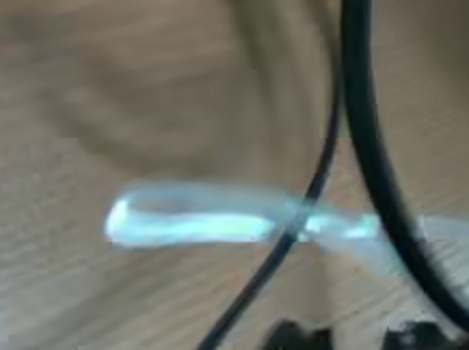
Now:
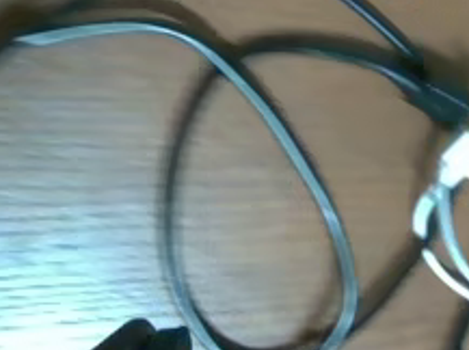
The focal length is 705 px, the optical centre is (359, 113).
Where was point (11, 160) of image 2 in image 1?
out of view
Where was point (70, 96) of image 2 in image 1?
out of view
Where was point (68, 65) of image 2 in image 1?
out of view
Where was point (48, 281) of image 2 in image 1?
out of view
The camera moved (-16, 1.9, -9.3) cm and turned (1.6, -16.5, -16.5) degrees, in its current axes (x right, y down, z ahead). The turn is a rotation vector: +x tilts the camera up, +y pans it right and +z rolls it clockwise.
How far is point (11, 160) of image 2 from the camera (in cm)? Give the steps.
In image 1: out of view, so can't triangulate
Estimated depth: about 19.1 cm
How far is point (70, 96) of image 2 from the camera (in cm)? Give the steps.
In image 1: out of view, so can't triangulate
Estimated depth: about 19.5 cm
